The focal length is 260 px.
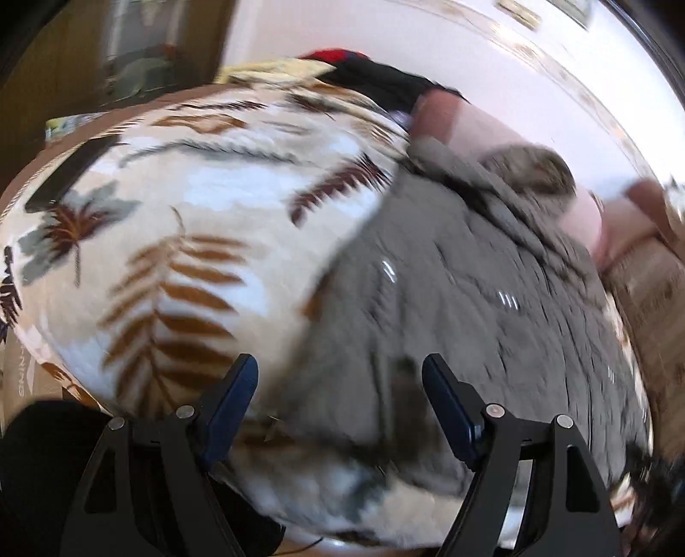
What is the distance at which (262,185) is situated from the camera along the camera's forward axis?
0.238 m

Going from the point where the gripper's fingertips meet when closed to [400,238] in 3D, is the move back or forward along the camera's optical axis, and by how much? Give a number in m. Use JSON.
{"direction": "forward", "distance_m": 0.072}

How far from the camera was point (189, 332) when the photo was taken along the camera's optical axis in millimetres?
129

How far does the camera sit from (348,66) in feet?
2.025

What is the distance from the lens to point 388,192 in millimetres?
301

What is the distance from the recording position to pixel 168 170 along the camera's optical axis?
21.2 centimetres

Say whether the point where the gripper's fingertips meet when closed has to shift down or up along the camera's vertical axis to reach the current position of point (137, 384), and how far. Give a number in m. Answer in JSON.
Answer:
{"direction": "down", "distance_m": 0.019}

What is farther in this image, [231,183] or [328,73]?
[328,73]

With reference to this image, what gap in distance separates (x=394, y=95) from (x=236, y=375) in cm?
83.7

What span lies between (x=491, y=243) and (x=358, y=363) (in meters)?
0.244

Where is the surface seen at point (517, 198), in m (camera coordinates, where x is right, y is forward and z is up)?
(0.266, 0.315, 0.133)

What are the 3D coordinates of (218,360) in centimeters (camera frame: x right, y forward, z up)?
(-6.5, 12.5, -3.9)

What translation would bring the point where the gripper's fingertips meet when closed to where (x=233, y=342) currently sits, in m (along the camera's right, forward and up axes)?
(-0.058, 0.003, 0.005)

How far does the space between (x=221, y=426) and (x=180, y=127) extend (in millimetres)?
411

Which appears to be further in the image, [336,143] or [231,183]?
[336,143]

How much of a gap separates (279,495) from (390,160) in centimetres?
45.7

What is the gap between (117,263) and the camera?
0.437 ft

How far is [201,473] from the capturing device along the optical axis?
4.7 centimetres

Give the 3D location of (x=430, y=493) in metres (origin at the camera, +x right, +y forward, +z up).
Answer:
(0.054, 0.115, -0.124)

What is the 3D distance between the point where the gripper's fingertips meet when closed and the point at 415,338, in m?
0.040

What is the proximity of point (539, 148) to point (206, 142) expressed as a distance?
2.246 ft

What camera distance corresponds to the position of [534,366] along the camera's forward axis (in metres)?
0.151

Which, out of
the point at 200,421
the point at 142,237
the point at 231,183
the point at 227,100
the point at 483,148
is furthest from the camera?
the point at 483,148

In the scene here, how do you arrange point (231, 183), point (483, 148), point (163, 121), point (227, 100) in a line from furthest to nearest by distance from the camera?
1. point (483, 148)
2. point (227, 100)
3. point (163, 121)
4. point (231, 183)

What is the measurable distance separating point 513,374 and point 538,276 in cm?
21.6

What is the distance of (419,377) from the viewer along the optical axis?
0.117m

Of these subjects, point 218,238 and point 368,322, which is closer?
point 368,322
